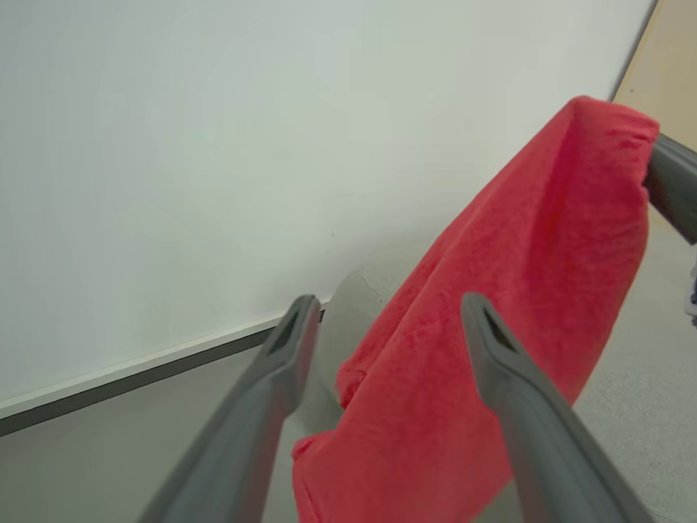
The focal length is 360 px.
From the camera's viewpoint, the farther of pixel (468,43) and the clothing at (534,276) is pixel (468,43).
Pixel (507,200) sits 14.9 centimetres from the camera.
Seen from the camera, pixel (515,19) lies at a depth of 86.4 centimetres.
